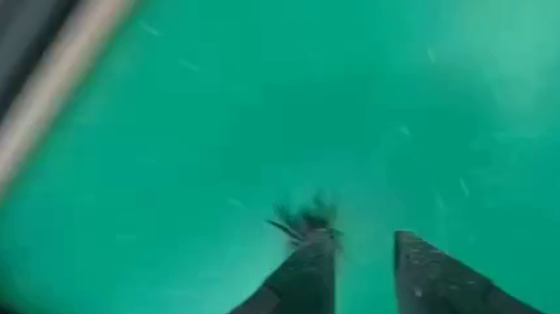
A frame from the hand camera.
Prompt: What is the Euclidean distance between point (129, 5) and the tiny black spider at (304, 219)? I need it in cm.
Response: 10.3

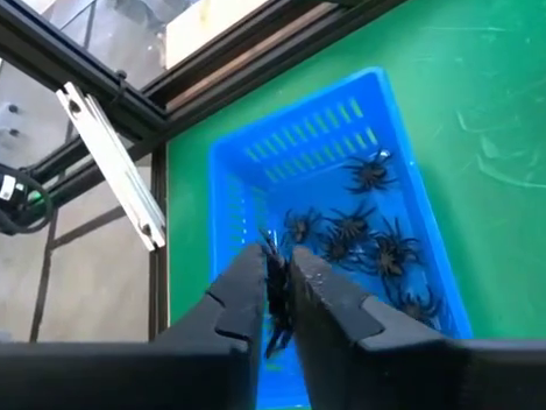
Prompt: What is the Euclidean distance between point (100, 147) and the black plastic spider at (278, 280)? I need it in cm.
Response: 25.8

